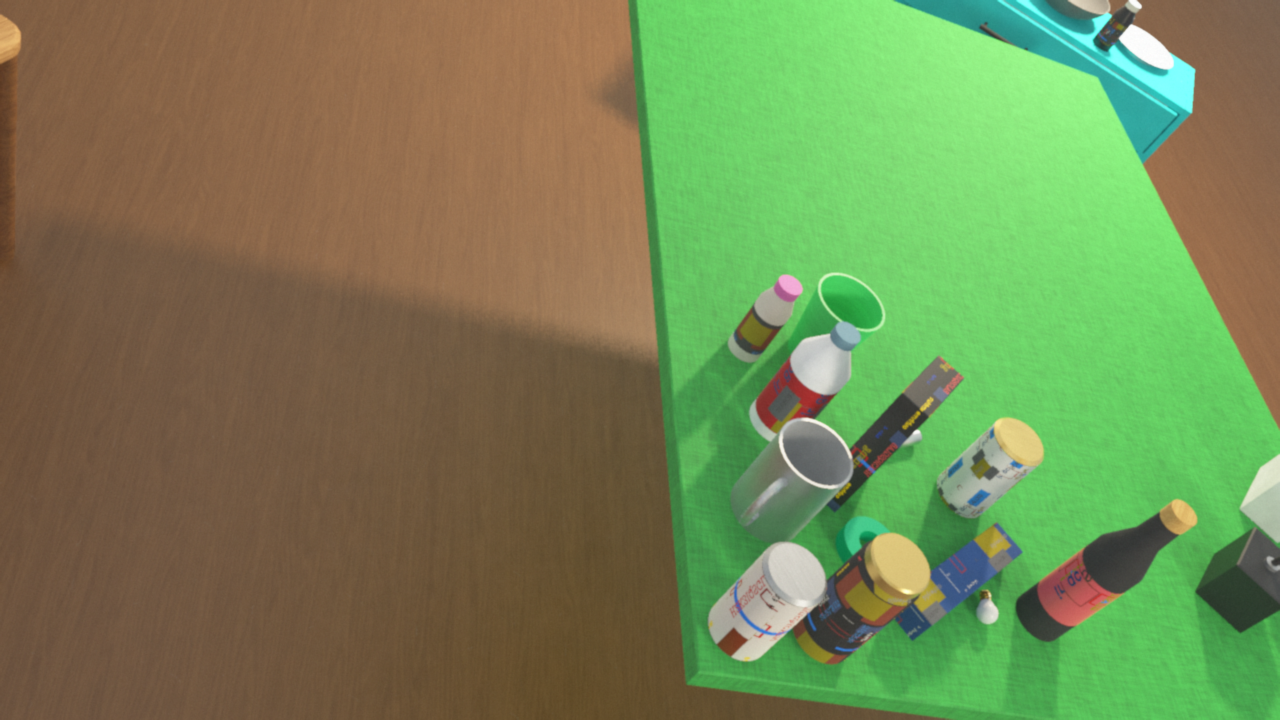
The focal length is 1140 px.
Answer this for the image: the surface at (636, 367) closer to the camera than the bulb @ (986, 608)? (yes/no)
No.

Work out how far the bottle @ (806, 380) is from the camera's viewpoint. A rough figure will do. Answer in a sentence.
The estimated depth of the bottle @ (806, 380) from the camera is 1.2 metres.

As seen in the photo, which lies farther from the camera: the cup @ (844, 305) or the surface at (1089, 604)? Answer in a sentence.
Between the cup @ (844, 305) and the surface at (1089, 604), the more distant from the lens is the cup @ (844, 305).

